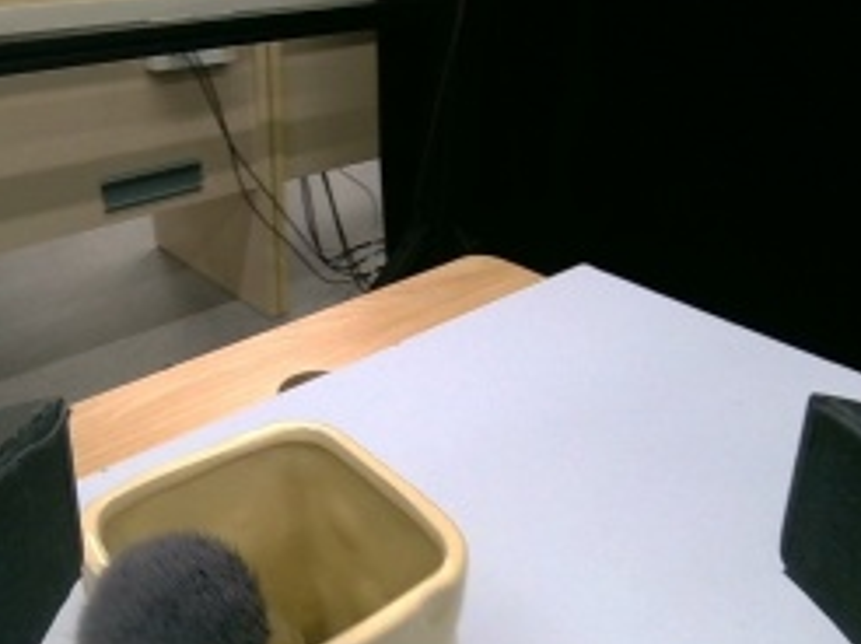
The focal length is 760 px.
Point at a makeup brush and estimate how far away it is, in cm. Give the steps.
Position in the image: (173, 621)
Edges: (82, 631), (267, 631)
Apparent span = 267 - 82 = 185 px
True span: about 3.1 cm
Distance from the camera = focal length * true span / apparent span = 760 * 3.1 / 185 = 12.7 cm
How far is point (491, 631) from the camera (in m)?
0.30
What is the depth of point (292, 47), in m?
1.49
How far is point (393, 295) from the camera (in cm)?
58.9
